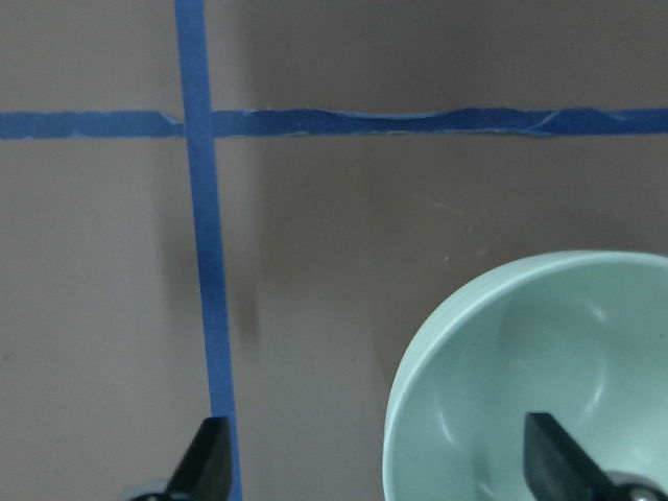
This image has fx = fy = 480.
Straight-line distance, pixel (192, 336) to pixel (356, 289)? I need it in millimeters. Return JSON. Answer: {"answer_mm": 68}
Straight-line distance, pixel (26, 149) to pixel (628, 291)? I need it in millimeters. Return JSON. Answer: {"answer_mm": 221}
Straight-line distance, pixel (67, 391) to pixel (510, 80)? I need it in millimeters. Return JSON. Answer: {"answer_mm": 213}
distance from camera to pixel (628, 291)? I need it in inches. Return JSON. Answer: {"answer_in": 6.7}
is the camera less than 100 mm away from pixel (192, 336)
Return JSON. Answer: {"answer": false}
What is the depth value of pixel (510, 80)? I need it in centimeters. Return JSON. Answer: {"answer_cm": 18.1}
